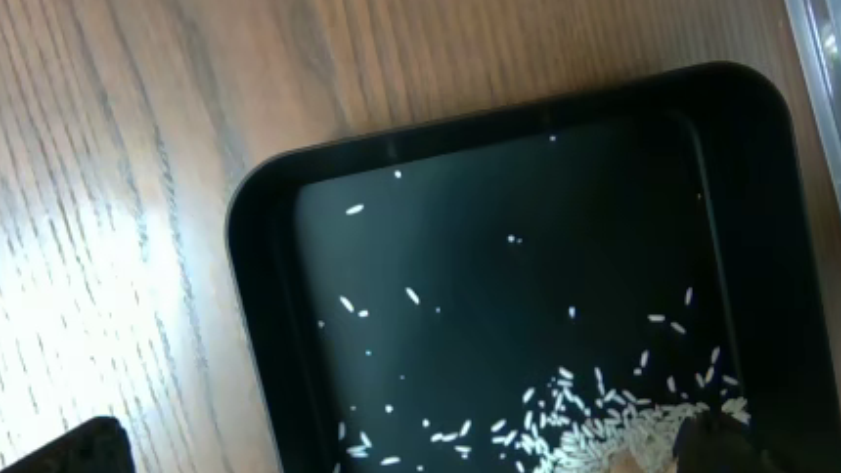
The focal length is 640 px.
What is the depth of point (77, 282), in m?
0.228
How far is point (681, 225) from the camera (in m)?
0.245
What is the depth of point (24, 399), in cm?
22.8
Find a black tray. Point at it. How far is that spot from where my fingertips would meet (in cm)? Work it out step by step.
Where the fingertips would meet: pixel (396, 448), depth ≈ 9.5 cm
Black tray: pixel (638, 176), depth ≈ 24.2 cm
Ahead = object depth − fingertip depth = 24.2 − 9.5 = 14.7 cm
Right of the fingertips ≈ 9.1 cm
Down from the fingertips ≈ -5.2 cm
Distance = √(ahead² + right² + down²) = √(14.7² + 9.1² + (-5.2)²) = 18.1 cm
